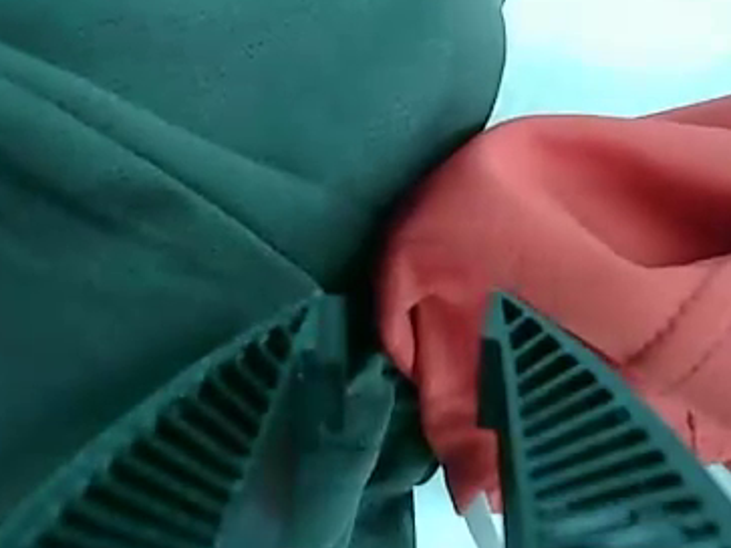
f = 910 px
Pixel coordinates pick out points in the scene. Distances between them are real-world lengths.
[INFO] direct distance the spot at pixel (691,321)–the spot at pixel (421,430): 5.0 cm.
[INFO] the spot at pixel (421,430) depth: 16.2 cm.
[INFO] estimated depth of the spot at pixel (681,7): 18.7 cm.
[INFO] the spot at pixel (691,321) depth: 14.2 cm.
[INFO] camera range to the spot at pixel (675,309): 14.3 cm.
